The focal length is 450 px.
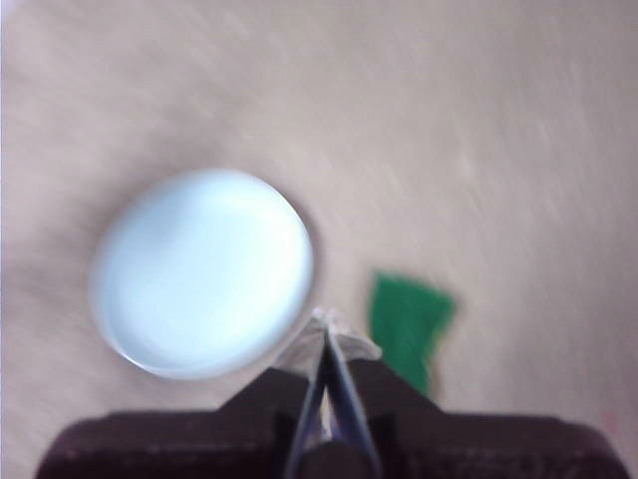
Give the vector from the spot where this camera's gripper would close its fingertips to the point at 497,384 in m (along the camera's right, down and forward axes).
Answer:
(0.131, 0.086, 0.212)

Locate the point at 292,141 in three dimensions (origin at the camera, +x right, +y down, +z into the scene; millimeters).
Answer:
(-38, -107, 495)

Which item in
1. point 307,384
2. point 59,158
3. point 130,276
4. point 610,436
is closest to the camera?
point 307,384

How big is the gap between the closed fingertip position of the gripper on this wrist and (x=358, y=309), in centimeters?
26.2

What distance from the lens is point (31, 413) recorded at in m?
0.392

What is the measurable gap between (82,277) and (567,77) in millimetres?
541

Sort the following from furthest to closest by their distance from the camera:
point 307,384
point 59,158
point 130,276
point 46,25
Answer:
point 46,25, point 59,158, point 130,276, point 307,384

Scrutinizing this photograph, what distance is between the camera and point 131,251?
0.446 meters

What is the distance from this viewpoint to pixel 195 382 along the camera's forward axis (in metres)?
0.383

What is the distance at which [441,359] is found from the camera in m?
0.361

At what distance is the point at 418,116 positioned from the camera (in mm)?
485

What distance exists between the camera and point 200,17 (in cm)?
62.2

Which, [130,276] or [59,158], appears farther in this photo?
[59,158]

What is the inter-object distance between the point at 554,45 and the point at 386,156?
23.4 centimetres

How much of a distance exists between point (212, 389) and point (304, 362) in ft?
1.021

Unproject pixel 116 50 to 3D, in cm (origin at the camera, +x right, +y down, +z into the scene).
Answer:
(-28.7, -25.6, 61.6)

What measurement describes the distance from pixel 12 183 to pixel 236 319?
1.124 feet

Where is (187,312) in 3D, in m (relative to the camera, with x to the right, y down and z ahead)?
(-0.126, 0.068, 0.409)

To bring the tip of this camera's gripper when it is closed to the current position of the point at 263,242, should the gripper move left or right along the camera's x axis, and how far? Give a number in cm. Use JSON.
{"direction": "left", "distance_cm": 6.1}

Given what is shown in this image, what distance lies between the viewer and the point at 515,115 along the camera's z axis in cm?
46.5

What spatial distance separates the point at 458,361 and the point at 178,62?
0.496 meters

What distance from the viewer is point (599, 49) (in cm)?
48.9

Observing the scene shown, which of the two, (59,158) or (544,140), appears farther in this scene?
(59,158)

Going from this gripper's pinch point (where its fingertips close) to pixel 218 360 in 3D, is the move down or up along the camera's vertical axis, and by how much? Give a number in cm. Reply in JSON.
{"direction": "down", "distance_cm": 7.6}

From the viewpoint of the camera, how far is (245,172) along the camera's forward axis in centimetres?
48.3

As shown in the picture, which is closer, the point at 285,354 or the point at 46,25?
the point at 285,354

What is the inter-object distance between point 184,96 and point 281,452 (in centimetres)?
55.6
